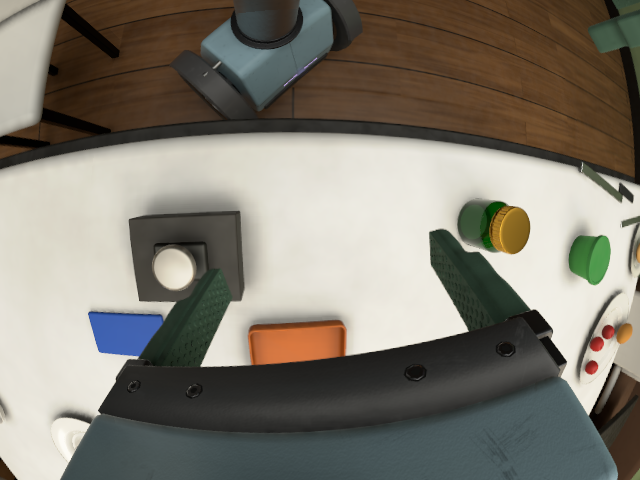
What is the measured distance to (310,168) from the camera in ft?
1.17

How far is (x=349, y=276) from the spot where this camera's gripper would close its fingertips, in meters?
0.24

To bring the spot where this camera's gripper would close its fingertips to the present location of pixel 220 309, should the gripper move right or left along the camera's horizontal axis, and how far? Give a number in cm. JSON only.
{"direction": "left", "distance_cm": 5.4}

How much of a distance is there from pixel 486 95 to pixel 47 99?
2.08m

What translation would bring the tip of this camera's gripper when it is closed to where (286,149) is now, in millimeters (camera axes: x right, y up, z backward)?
(-43, 124, -195)

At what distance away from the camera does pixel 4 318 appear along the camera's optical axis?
30.6 centimetres

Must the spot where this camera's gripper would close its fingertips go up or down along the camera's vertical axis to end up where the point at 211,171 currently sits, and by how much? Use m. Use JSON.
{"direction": "up", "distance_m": 0.098}

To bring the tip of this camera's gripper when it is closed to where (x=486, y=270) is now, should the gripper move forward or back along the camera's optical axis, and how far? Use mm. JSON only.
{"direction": "back", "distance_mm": 53}

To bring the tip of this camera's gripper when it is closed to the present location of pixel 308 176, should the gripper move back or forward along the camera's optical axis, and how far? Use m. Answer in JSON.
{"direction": "forward", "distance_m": 0.205}

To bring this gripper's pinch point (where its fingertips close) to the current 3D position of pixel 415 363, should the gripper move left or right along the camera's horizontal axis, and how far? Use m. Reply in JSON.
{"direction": "right", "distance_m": 0.018}

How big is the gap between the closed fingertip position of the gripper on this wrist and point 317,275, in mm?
231

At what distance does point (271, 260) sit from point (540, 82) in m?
1.81

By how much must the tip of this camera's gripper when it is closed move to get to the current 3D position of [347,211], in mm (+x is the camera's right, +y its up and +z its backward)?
(32, 50, -220)

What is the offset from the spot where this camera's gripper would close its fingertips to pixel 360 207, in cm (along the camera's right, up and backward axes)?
(4.9, 5.6, -22.2)

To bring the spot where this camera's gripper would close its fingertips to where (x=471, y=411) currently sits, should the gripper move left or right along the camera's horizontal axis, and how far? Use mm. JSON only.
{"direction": "right", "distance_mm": 24}

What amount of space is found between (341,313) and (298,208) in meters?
0.15

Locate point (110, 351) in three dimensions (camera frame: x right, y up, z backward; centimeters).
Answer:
(-31.6, -16.8, -34.5)

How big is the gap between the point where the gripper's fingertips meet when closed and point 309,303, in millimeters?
245

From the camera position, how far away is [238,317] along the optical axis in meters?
0.37

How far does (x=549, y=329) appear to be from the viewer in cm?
6.3
